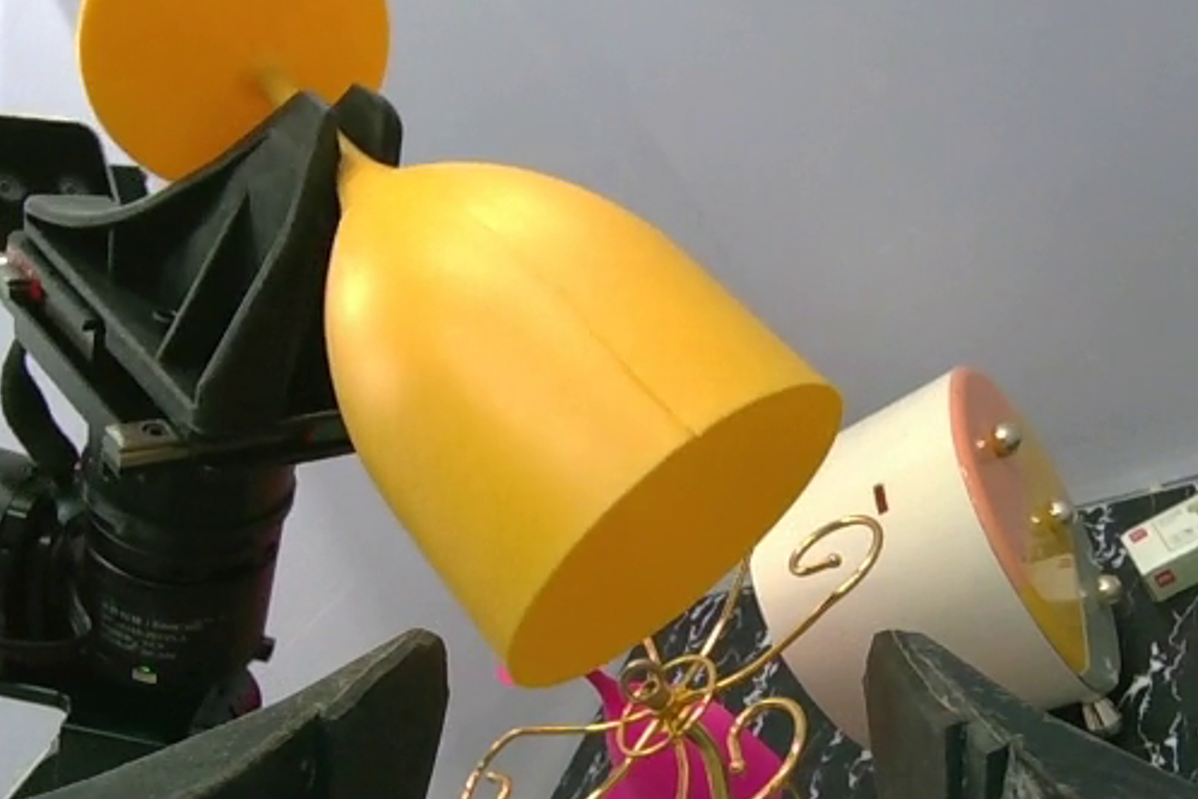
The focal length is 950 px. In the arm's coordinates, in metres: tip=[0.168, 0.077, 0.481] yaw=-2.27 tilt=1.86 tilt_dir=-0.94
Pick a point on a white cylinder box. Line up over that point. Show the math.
White cylinder box: at (946, 554)
Going straight down, the gripper lands at: (655, 645)
Error right in the picture ≈ 0.012 m
Error up in the picture ≈ 0.365 m
Picture right, in the arm's axes = (cos(yaw), sin(yaw)) = (cos(-2.27), sin(-2.27)) = (-0.644, -0.765)
Picture up, in the arm's axes = (-sin(yaw), cos(yaw)) = (0.765, -0.644)
Move = error right * picture right + error up * picture up = 0.012 * (-0.644, -0.765) + 0.365 * (0.765, -0.644) = (0.271, -0.244) m
Goal = tip + move = (0.168, 0.077) + (0.271, -0.244) = (0.439, -0.167) m
Distance to move = sqrt(0.271^2 + (-0.244)^2) = 0.365 m
Already lined up (within 0.02 m)? 0.365 >= 0.02, so no
